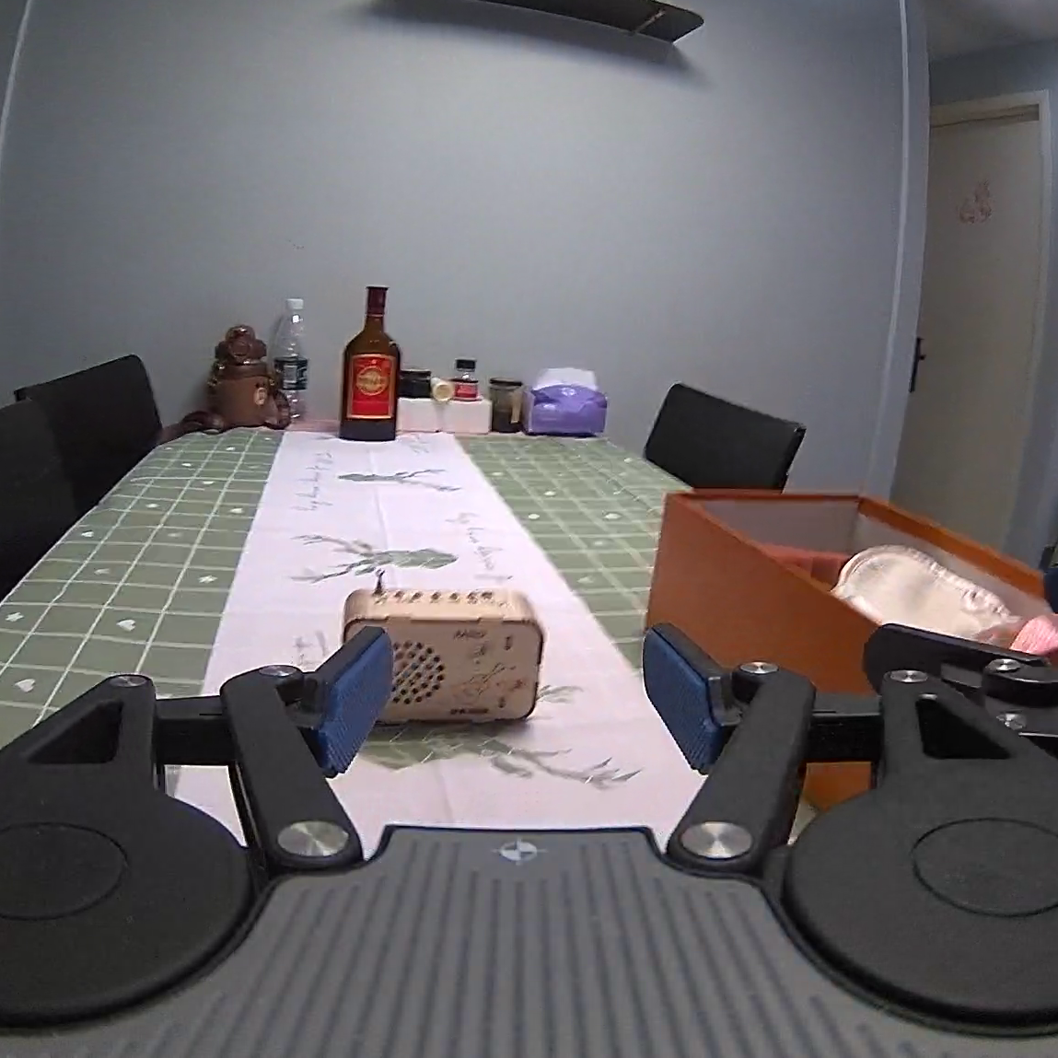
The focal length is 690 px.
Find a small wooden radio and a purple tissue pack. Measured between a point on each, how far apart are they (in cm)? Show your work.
Small wooden radio: pixel (447, 654), depth ≈ 37.6 cm
Purple tissue pack: pixel (567, 408), depth ≈ 126.9 cm
Difference in the image plane ≈ 26.0 cm
Depth difference = 126.9 - 37.6 = 89.3 cm
Total distance = √(difference in the image plane² + depth difference²) = √(26.0² + 89.3²) = 93.0 cm
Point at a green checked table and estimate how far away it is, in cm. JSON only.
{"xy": [79, 559], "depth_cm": 53.4}
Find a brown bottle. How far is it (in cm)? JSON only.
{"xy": [368, 377], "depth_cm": 108.5}
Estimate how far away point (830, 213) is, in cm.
141.6
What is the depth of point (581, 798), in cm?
33.3
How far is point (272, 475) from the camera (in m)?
0.86
